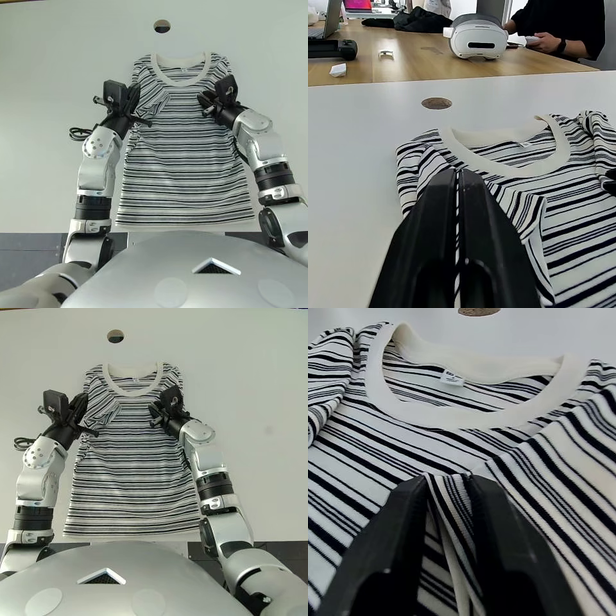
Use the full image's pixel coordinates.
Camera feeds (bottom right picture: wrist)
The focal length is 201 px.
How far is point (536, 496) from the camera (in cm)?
9.5
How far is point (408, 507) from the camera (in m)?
0.07
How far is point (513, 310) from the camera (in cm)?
25.1
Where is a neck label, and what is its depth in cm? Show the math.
Location: (453, 379)
Endpoints: (441, 375), (463, 382)
Span in the image = sqrt((463 - 441)**2 + (382 - 375)**2) = 23 px
Real span ~ 1.9 cm
Depth = focal length * real span / span in the image = 201 * 1.9 / 23 = 16.6 cm
